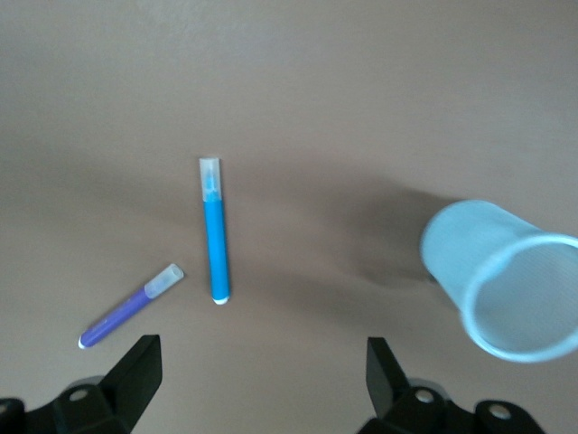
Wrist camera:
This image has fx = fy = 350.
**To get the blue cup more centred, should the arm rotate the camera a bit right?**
yes

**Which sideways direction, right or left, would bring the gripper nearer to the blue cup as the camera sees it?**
right

